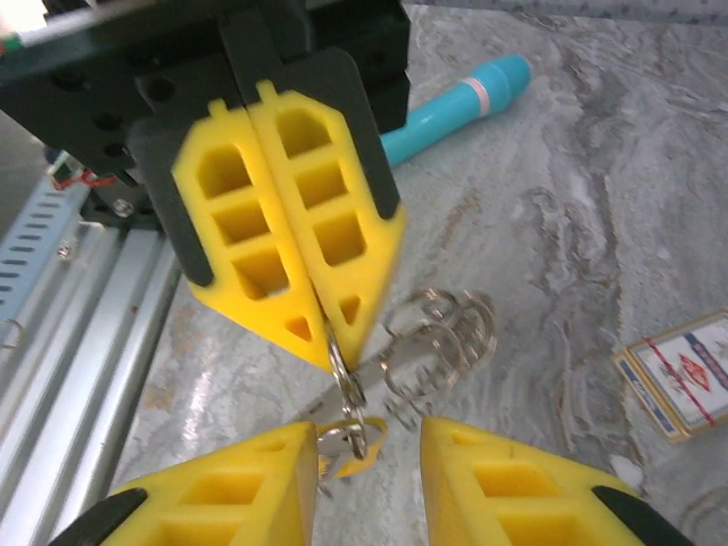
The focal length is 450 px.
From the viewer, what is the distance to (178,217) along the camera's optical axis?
0.312 feet

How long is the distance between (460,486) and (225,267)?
0.063 m

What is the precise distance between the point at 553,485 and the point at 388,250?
5.5 centimetres

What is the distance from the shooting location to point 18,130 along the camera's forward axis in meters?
0.392

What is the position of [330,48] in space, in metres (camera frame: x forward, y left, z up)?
(0.097, 0.008, 0.049)

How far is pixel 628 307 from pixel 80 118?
13.33 inches

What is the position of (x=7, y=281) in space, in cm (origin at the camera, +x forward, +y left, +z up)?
(30.9, 25.2, -0.6)

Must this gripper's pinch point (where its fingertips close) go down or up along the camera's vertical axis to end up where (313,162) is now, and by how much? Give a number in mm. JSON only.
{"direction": "up", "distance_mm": 60}

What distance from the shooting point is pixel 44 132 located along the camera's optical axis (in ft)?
0.350

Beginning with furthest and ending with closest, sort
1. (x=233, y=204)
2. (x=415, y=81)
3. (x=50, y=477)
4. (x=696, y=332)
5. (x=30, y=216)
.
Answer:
(x=415, y=81)
(x=30, y=216)
(x=696, y=332)
(x=50, y=477)
(x=233, y=204)

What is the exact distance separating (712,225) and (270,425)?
0.380 meters

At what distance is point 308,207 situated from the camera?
4.03 inches

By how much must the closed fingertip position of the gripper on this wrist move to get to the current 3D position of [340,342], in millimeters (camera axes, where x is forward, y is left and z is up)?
(7, 7, 20)

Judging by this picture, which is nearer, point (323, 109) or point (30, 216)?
point (323, 109)

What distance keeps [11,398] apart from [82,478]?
0.071m

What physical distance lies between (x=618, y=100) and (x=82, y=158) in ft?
1.618

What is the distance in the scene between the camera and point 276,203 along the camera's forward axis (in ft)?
0.316

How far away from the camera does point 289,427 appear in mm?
87

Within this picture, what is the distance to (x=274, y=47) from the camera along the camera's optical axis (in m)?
0.096

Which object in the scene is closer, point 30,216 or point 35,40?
point 35,40

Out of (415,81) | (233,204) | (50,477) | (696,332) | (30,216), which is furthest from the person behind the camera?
(415,81)

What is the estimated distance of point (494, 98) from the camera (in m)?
0.398

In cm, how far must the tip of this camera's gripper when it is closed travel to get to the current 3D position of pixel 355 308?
2.9

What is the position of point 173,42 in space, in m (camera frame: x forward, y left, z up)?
(0.098, 0.043, 0.052)

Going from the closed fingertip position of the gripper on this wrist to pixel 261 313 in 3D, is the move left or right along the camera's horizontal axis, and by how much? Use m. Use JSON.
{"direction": "left", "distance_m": 0.024}

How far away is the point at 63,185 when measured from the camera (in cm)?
33.6

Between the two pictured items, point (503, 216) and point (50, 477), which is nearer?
point (50, 477)
